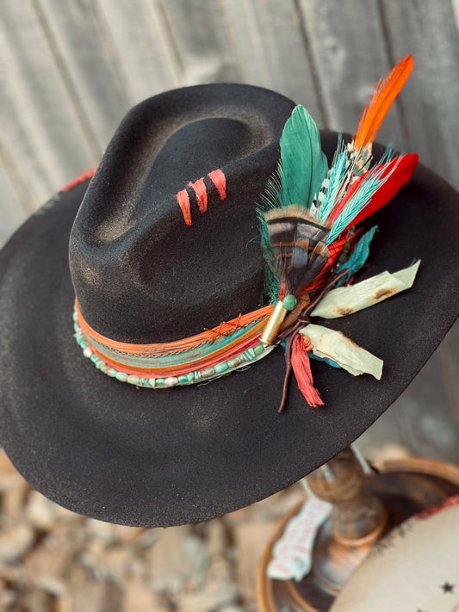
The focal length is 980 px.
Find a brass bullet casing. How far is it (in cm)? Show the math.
Position in the image: (273, 324)
Endpoints: (264, 343), (282, 302)
Size in the image = √((282 - 264)² + (343 - 302)²) = 45 px
Actual size ≈ 3.0 cm
Depth = focal length · actual size / size in the image = 980 · 3.0 / 45 = 65.3 cm
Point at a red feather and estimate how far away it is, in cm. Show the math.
Position in the image: (390, 184)
Endpoints: (346, 228), (415, 153)
Size in the image = √((415 - 346)² + (228 - 153)²) = 102 px
Actual size ≈ 7.1 cm
Depth = focal length · actual size / size in the image = 980 · 7.1 / 102 = 68.2 cm
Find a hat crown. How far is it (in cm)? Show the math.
Position in the image: (152, 226)
Endpoints: (119, 340), (235, 87)
Size in the image = √((235 - 119)² + (340 - 87)²) = 278 px
Actual size ≈ 18.9 cm
Depth = focal length · actual size / size in the image = 980 · 18.9 / 278 = 66.6 cm
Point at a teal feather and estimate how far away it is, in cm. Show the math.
Position in the image: (362, 195)
Endpoints: (326, 243), (393, 152)
Size in the image = √((393 - 326)² + (243 - 152)²) = 113 px
Actual size ≈ 7.5 cm
Depth = focal length · actual size / size in the image = 980 · 7.5 / 113 = 65.0 cm
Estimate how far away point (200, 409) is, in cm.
68.5
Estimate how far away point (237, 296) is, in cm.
65.8
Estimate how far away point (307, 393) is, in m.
0.643
